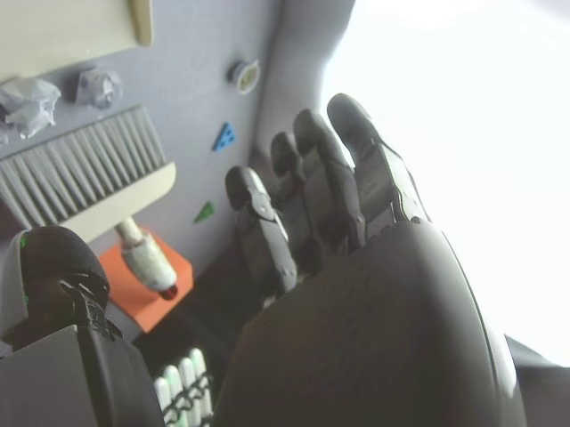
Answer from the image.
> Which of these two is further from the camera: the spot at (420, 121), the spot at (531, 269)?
The spot at (531, 269).
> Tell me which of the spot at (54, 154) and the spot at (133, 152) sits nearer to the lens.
The spot at (54, 154).
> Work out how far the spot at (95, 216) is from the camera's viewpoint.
Approx. 28.9 centimeters.
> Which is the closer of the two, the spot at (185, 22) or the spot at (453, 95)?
The spot at (185, 22).
